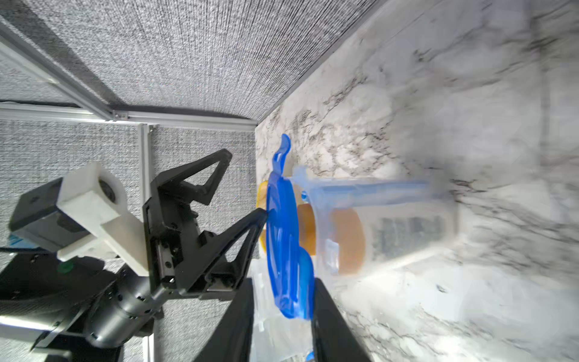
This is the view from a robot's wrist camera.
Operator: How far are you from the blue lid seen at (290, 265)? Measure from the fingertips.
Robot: Around 0.011 m
